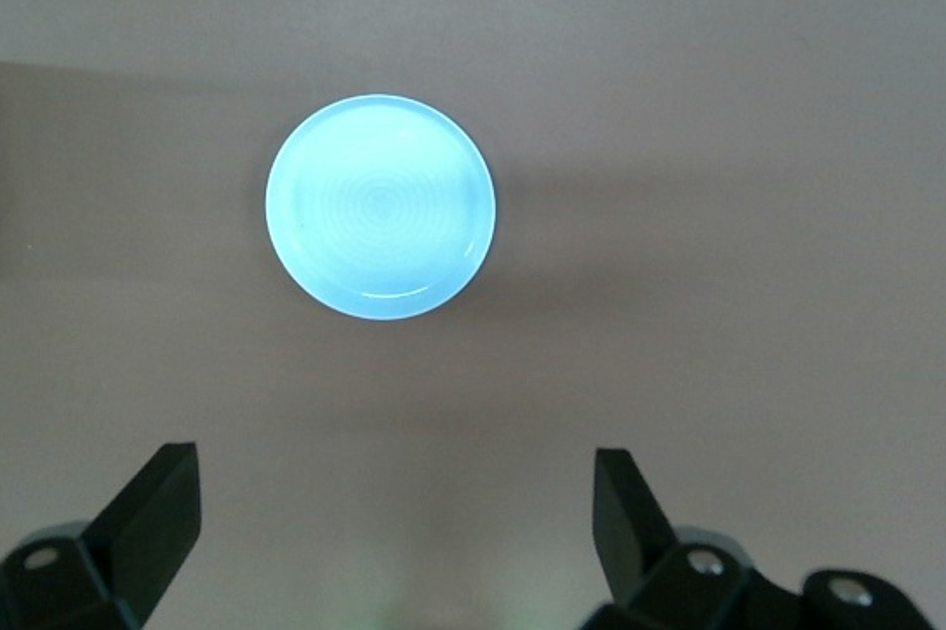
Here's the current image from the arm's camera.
Q1. Set the gripper width for the pale blue plate: how wide is it?
A1. 18.7 cm

Q2. From where this photo was taken, how far away is the pale blue plate?
A2. 55.6 cm

